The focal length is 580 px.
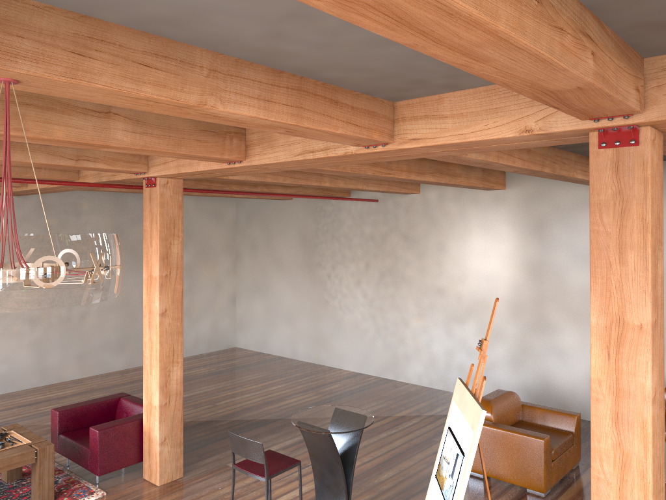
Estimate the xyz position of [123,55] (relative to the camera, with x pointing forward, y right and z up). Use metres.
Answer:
(2.32, -0.84, 0.67)

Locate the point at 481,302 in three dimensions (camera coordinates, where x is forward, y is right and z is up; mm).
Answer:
(8692, 2242, -1192)

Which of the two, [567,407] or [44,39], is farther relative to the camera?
[567,407]

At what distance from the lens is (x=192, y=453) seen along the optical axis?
6.58 meters

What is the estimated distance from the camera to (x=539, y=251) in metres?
8.11

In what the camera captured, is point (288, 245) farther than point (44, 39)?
Yes

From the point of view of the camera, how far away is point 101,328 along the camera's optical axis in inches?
401

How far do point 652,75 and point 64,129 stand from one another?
3.32 metres

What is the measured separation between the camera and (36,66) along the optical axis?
2.07 metres

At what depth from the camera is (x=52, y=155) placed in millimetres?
4976

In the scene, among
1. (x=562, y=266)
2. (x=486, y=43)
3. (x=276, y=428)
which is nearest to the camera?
(x=486, y=43)

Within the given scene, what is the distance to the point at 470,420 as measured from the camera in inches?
132

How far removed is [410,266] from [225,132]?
5.60m

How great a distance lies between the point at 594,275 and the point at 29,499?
5396mm

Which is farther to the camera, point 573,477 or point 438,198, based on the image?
point 438,198

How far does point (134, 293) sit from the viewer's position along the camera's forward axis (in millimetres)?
10653

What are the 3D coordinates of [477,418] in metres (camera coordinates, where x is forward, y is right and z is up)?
(3.25, 0.81, -1.10)

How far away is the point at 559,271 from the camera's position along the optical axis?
7930 millimetres

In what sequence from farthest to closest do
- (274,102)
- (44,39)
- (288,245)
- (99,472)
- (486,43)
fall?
(288,245)
(99,472)
(274,102)
(44,39)
(486,43)

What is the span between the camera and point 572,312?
25.6ft

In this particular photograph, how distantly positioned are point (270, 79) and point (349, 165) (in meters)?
2.83

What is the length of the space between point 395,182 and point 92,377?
6.17m

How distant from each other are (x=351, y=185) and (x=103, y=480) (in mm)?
4626
